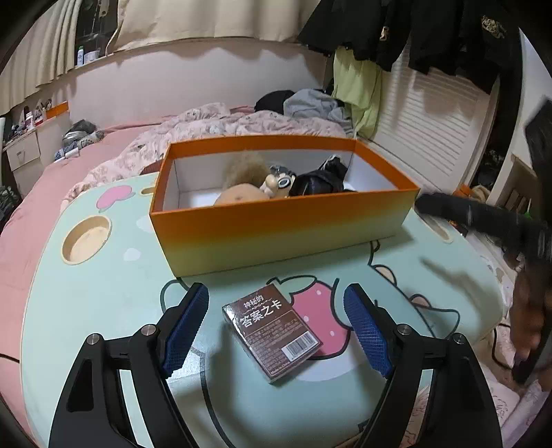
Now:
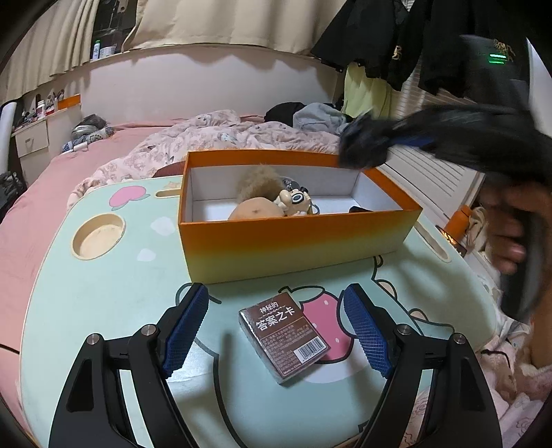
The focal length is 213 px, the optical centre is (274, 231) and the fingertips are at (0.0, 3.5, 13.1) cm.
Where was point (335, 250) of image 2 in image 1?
[325, 233]
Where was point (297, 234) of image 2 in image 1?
[283, 219]
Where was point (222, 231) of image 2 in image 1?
[198, 219]
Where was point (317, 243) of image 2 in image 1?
[304, 226]
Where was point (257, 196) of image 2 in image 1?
[242, 182]
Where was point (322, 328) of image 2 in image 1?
[313, 321]
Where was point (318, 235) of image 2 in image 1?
[307, 219]
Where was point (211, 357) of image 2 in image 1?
[197, 357]
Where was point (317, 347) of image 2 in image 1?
[307, 343]
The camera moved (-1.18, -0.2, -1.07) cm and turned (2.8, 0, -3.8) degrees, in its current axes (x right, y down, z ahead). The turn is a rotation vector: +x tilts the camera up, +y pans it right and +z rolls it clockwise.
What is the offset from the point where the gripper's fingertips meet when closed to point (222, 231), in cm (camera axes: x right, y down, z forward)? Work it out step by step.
Match in image 1: (198, 219)
Lens distortion: small
With the camera's turn undone = (198, 219) rotated by (-2.8, 0, 3.8) degrees = (199, 224)
Shift in x = 199 − 222 = -23 px
Pixels from centre = 199 − 274 = -75 px
Depth = (focal length × move right − pixels from centre × move ahead) ÷ shift = (213 × (-1.18) − (-75) × (-1.07)) ÷ (-23) = (-251.34 − 80.25) ÷ (-23) = -331.59 ÷ (-23) = 14.4 cm
Right of the camera ≈ -3.7 cm
Down from the camera ≈ 0.0 cm
From the fingertips = (right, down, depth) − fingertips = (-3.7, 0.0, 14.4) − (0.0, 3.5, 13.1) = (-3.7, -3.5, 1.3) cm
Between the fingers? no
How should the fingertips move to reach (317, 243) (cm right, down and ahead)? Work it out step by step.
Match in image 1: (304, 226)
Lens distortion: too large to triangulate
Depth ≈ 16.7 cm
Right of the camera = (x − centre x) × depth ÷ focal length = (317 − 274) × 16.7 ÷ 213 = 3.4 cm
Down from the camera = (y − centre y) × depth ÷ focal length = (243 − 231) × 16.7 ÷ 213 = 0.9 cm
From the fingertips = (right, down, depth) − fingertips = (3.4, 0.9, 16.7) − (0.0, 3.5, 13.1) = (3.4, -2.6, 3.6) cm
Between the fingers? no
